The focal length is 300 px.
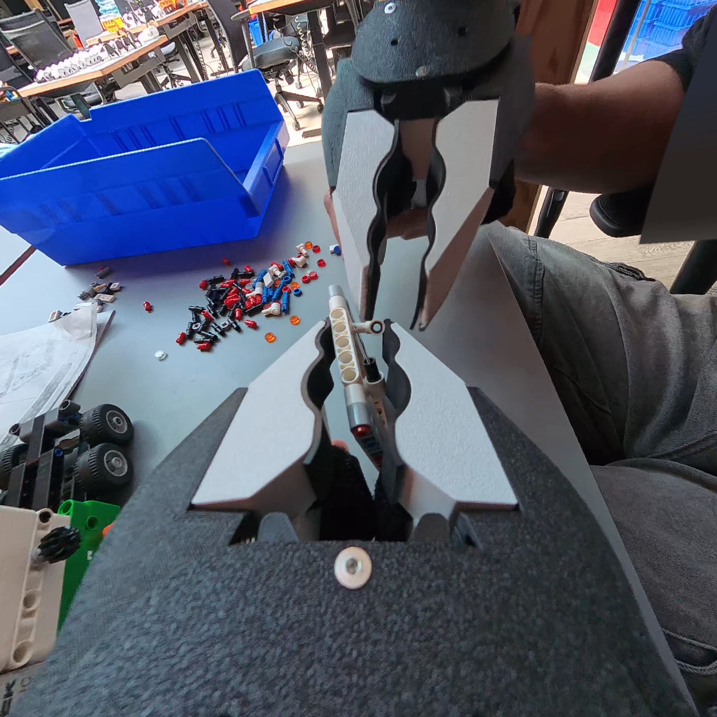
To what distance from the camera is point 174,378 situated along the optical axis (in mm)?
242

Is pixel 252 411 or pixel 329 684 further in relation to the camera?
pixel 252 411

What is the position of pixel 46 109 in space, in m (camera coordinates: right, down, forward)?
(-3.281, -2.610, 3.159)

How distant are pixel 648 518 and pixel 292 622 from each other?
32.4 cm

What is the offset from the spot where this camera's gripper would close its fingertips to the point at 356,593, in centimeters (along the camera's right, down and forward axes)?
(0.0, 5.1, -10.6)

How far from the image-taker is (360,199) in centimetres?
13.7

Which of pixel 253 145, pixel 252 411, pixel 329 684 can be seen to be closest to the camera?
pixel 329 684

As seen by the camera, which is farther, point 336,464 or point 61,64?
point 61,64

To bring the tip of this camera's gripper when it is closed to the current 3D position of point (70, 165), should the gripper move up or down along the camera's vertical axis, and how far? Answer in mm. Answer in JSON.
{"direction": "up", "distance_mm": 158}

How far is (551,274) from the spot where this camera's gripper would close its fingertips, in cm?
29.6

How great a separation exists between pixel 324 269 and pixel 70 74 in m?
3.319

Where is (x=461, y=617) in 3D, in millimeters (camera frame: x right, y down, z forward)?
(15, 38, 44)

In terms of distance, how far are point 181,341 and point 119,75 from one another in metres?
3.264

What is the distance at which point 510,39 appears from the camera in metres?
0.127

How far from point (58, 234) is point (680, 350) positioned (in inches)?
26.58

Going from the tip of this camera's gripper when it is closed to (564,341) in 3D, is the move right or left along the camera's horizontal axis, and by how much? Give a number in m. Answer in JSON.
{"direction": "right", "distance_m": 0.225}

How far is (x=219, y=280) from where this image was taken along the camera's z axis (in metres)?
0.303

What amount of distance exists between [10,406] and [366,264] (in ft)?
1.044

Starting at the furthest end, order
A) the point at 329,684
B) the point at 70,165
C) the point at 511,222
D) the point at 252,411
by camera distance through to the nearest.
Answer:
the point at 511,222 > the point at 70,165 > the point at 252,411 > the point at 329,684

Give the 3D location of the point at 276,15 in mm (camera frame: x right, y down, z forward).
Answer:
(-545, -2273, 1991)

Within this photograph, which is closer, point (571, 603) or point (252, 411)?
point (571, 603)

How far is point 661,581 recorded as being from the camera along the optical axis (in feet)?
0.696

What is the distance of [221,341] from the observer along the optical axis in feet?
0.843

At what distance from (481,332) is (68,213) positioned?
42.3 cm

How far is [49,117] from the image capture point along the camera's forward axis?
3246mm

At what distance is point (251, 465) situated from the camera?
71 millimetres

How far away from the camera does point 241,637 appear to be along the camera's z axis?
4.2cm
